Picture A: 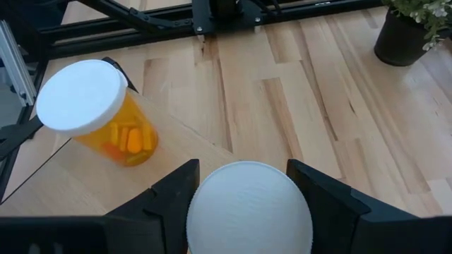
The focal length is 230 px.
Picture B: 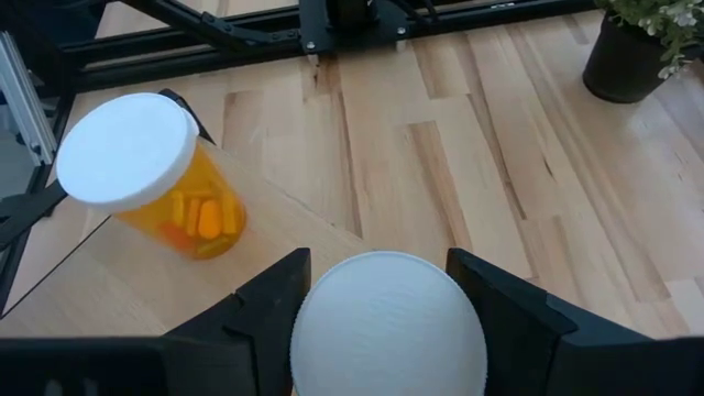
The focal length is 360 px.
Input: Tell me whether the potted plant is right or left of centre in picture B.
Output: right
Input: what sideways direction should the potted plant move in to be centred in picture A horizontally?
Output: left
